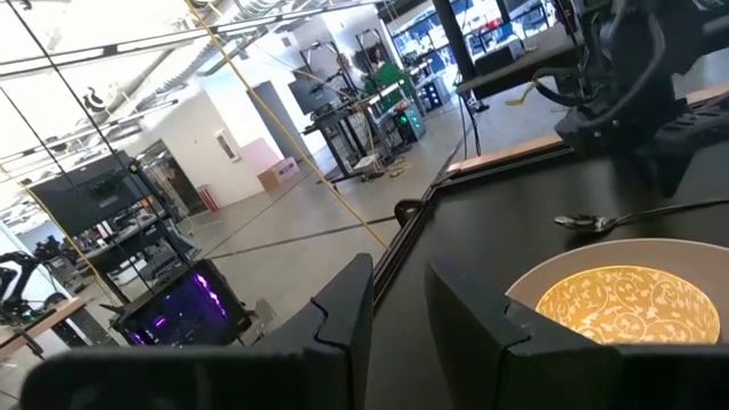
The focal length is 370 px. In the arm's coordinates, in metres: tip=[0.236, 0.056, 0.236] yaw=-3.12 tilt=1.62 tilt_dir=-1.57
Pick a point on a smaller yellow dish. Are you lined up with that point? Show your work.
Smaller yellow dish: pixel (621, 303)
Going straight down, the gripper lands: below the picture
Offset right in the picture ~ 0.134 m
Offset up in the picture ~ 0.180 m
Picture right, in the arm's axes = (cos(yaw), sin(yaw)) = (cos(-3.12), sin(-3.12)) = (-1.000, -0.022)
Picture up, in the arm's axes = (-sin(yaw), cos(yaw)) = (0.022, -1.000)
Move = offset right * picture right + offset up * picture up = 0.134 * (-1.000, -0.022) + 0.180 * (0.022, -1.000) = (-0.130, -0.183) m
New position = tip + move = (0.236, 0.056) + (-0.130, -0.183) = (0.106, -0.127) m
Distance to move = sqrt((-0.130)**2 + (-0.183)**2) = 0.224 m
Lined up (within 0.02 m)? 0.224 >= 0.02, so no
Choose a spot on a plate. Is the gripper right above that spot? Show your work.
Plate: pixel (691, 261)
Going straight down, the gripper lands: below the picture
Offset right in the picture ~ 0.205 m
Offset up in the picture ~ 0.193 m
Picture right, in the arm's axes = (cos(yaw), sin(yaw)) = (cos(-3.12), sin(-3.12)) = (-1.000, -0.022)
Picture up, in the arm's axes = (-sin(yaw), cos(yaw)) = (0.022, -1.000)
Move = offset right * picture right + offset up * picture up = 0.205 * (-1.000, -0.022) + 0.193 * (0.022, -1.000) = (-0.201, -0.198) m
New position = tip + move = (0.236, 0.056) + (-0.201, -0.198) = (0.035, -0.142) m
Distance to move = sqrt((-0.201)**2 + (-0.198)**2) = 0.282 m
Lined up (within 0.02 m)? 0.282 >= 0.02, so no
